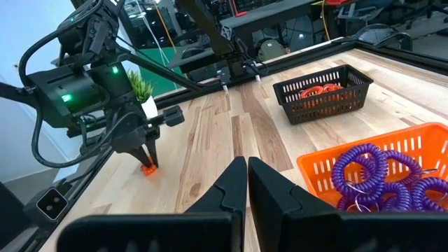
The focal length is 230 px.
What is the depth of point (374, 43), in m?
0.629
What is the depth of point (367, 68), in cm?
54.8
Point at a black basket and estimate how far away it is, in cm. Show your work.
Pixel: (343, 101)
Endpoints: (280, 105), (372, 81)
Span in pixels = √((372 - 280)² + (105 - 81)²) = 95 px
True span ≈ 15.2 cm
Depth = focal length · true span / span in pixels = 230 · 15.2 / 95 = 36.8 cm
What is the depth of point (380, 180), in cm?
21.8
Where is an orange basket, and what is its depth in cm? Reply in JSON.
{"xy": [418, 141], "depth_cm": 24.4}
